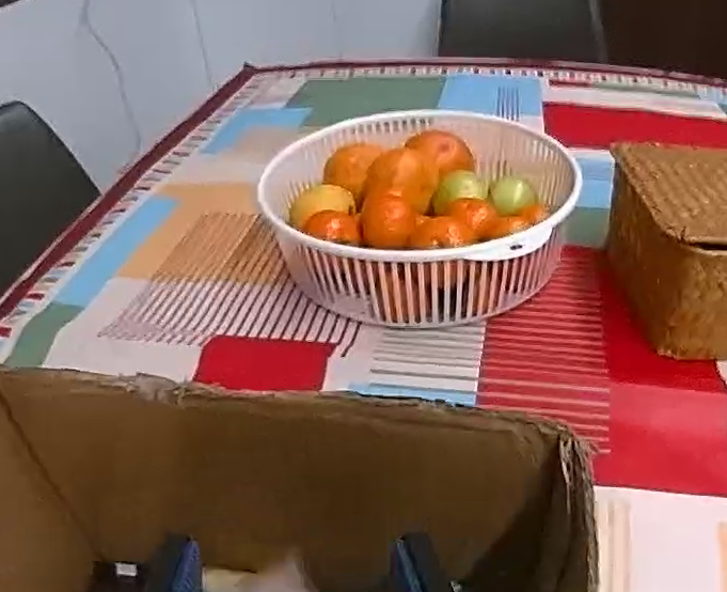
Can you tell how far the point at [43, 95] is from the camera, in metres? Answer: 1.231 metres.
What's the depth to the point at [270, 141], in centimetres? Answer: 80.3 centimetres.
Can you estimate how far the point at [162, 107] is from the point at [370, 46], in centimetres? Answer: 61.3 centimetres.
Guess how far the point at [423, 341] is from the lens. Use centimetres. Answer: 46.2 centimetres.
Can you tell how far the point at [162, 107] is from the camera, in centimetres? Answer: 167.7 centimetres.
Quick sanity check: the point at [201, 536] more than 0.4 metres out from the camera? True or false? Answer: False.
